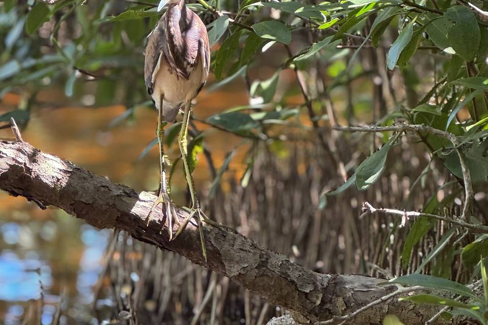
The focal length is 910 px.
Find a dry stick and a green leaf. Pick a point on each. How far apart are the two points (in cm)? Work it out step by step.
Dry stick: pixel (435, 132), depth: about 143.6 cm
Green leaf: pixel (435, 283), depth: about 132.2 cm
Gap in the image plane: about 22.5 cm
Depth gap = 143.6 - 132.2 = 11.4 cm
Distance = sqrt(gap in the image plane^2 + depth gap^2) = sqrt(22.5^2 + 11.4^2) = 25.2 cm
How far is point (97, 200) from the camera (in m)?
1.44
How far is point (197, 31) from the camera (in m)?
1.47
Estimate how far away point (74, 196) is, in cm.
143.1
